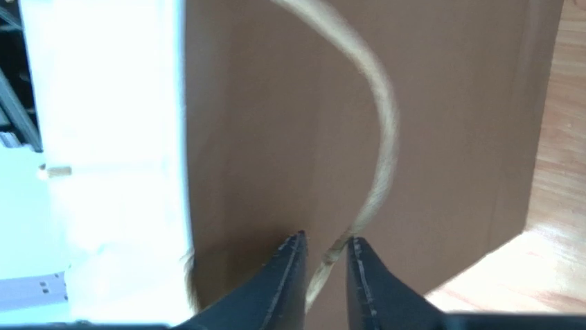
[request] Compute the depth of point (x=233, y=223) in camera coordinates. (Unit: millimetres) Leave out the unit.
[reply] 142
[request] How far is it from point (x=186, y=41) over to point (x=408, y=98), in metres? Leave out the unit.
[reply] 0.104
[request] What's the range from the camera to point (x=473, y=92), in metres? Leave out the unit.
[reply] 0.227
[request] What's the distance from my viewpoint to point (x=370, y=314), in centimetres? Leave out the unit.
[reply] 7.9
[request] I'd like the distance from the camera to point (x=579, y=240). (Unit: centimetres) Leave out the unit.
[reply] 28.7
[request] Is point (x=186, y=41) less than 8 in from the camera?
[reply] Yes.
